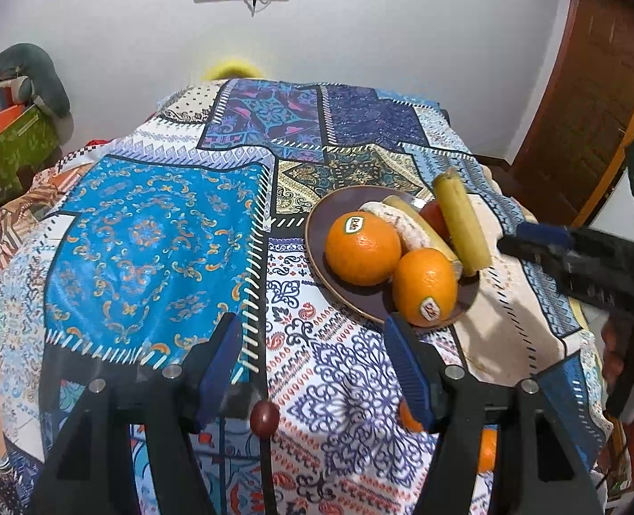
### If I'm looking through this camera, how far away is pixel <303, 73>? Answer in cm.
Around 108.4 centimeters.

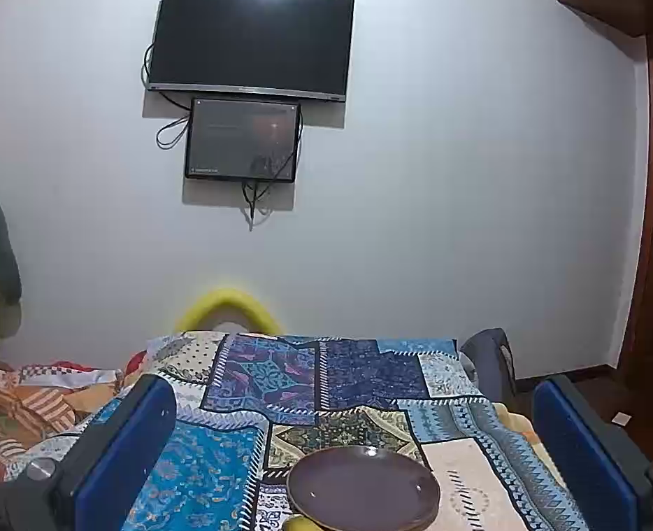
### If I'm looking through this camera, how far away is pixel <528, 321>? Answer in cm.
Around 190.1 centimeters.

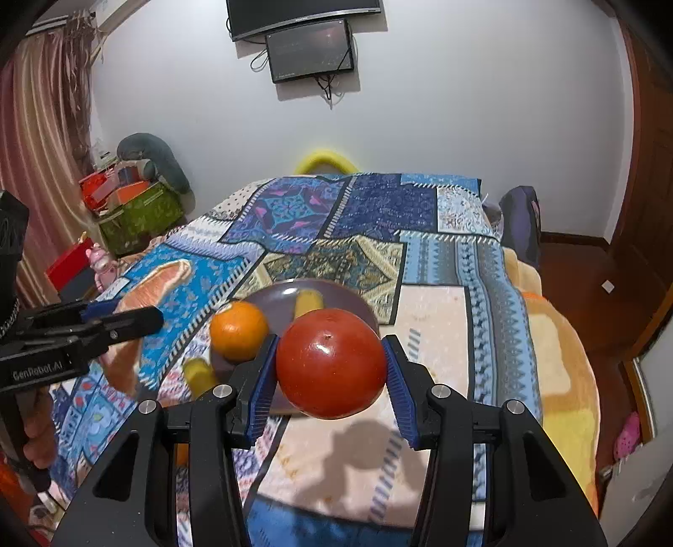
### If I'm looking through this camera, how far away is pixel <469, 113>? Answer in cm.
Around 94.3 centimeters.

